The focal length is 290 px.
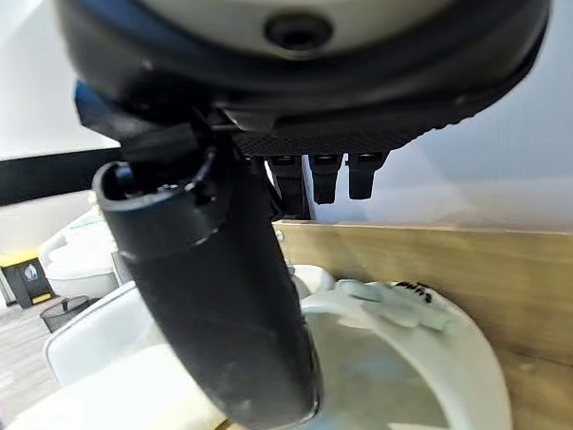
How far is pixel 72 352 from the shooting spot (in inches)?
22.07

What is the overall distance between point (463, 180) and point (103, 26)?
0.20 metres

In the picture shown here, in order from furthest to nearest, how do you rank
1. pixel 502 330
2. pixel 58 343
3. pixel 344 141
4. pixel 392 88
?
pixel 58 343
pixel 502 330
pixel 344 141
pixel 392 88

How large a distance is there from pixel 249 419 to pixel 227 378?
0.02 m

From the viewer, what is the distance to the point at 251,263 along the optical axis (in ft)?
0.21

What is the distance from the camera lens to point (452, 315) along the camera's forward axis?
0.399 feet

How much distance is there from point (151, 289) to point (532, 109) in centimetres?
20.2

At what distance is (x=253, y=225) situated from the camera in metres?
0.07

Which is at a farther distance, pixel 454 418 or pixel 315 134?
pixel 454 418

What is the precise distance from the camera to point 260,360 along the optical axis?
0.07 meters

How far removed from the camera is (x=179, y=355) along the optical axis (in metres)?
0.07

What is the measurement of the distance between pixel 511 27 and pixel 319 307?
4.17 inches

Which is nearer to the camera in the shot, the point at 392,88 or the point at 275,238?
the point at 392,88

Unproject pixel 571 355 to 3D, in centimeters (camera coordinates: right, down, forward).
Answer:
(14.2, 7.0, 13.5)

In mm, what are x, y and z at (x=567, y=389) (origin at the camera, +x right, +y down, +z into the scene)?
(142, 88, 135)

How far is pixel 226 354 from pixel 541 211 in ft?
0.62

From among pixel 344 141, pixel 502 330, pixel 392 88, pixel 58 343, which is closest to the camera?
pixel 392 88

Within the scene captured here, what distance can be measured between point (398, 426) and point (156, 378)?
0.15 m

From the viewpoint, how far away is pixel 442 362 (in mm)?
102

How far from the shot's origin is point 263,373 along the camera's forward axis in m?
0.07

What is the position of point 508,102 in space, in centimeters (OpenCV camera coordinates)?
(12.5, -6.4, 16.3)

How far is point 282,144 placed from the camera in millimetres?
67
